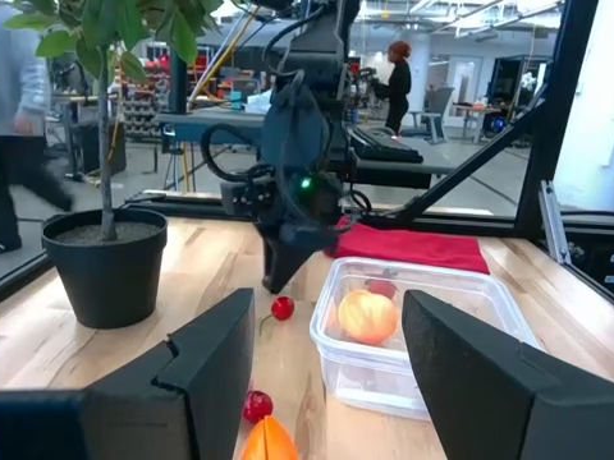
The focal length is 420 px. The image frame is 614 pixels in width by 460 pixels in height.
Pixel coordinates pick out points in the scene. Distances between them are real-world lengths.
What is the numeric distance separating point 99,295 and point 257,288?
190 millimetres

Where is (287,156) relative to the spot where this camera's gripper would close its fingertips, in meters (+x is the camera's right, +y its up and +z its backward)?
(-0.025, 0.087, -0.269)

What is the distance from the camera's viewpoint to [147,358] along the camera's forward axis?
0.217ft

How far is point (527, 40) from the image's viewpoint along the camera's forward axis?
4.01 meters

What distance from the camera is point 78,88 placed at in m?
3.44

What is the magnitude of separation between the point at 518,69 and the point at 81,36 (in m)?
4.54

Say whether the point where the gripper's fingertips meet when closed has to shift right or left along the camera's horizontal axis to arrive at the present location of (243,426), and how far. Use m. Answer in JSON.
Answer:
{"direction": "left", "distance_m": 0.054}

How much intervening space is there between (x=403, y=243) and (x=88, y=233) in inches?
17.80

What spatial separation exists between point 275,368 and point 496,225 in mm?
531

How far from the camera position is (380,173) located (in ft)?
3.32

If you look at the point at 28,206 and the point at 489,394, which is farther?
the point at 28,206

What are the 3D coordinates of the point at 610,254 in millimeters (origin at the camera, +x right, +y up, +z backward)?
(556, -46, -770)

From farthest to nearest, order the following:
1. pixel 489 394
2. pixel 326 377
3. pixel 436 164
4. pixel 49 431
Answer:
pixel 436 164
pixel 326 377
pixel 489 394
pixel 49 431

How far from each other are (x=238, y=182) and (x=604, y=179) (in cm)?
358.1

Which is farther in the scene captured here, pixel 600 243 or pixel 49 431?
pixel 600 243

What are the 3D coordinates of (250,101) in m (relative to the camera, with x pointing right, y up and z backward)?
(-0.174, 0.390, -1.256)

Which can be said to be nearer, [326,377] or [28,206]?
[326,377]

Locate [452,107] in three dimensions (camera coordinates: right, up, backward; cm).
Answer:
(144.7, 122.1, -419.2)

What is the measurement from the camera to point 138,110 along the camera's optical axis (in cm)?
422.1

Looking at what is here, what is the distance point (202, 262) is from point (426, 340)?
0.52 meters

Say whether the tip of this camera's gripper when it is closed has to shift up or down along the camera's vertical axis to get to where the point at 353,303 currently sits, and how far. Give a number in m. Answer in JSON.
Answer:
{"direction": "down", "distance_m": 0.052}

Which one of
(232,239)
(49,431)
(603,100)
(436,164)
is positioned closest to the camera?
(49,431)

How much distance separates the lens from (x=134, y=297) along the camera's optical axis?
41.5 centimetres

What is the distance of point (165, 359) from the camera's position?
66 millimetres

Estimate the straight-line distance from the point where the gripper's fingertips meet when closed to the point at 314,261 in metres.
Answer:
0.50

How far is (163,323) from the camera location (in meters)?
0.43

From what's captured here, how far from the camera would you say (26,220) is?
2.80m
